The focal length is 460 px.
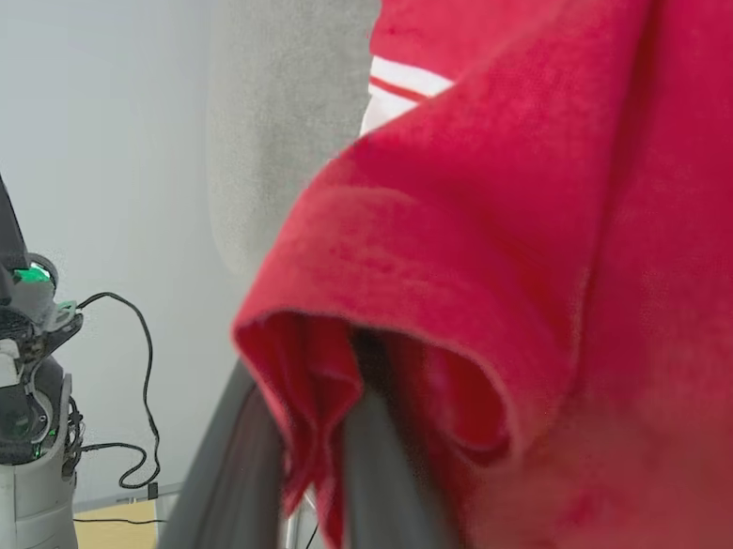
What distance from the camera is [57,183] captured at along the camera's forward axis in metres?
0.572

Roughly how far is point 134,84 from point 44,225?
235 mm

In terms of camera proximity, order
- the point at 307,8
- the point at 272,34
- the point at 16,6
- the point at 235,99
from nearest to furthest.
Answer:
the point at 307,8, the point at 272,34, the point at 235,99, the point at 16,6

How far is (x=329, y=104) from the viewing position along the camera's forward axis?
244 mm

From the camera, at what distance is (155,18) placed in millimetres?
546

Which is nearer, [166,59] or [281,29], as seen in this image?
[281,29]

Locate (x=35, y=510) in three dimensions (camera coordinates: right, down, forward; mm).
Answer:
(-225, 162, 288)

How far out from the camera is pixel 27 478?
0.877 feet

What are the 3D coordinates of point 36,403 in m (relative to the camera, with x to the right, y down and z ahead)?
(-0.196, 0.078, 0.252)

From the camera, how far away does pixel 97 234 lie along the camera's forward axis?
616mm

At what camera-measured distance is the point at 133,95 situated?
0.572 meters

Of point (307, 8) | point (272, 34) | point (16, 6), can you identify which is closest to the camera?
point (307, 8)

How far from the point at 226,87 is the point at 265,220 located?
0.159m

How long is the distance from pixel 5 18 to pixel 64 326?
0.481m

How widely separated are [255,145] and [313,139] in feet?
0.337

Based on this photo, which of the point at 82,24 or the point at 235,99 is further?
the point at 82,24

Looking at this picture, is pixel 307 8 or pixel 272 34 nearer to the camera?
pixel 307 8

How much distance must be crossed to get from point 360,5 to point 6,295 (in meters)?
0.239

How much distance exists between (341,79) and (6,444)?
28.9 cm

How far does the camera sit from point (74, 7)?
51.2 cm

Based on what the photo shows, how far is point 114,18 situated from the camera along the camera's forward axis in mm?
532

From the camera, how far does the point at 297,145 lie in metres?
0.285

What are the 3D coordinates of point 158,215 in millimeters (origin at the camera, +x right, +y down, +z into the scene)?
(-308, -88, 643)
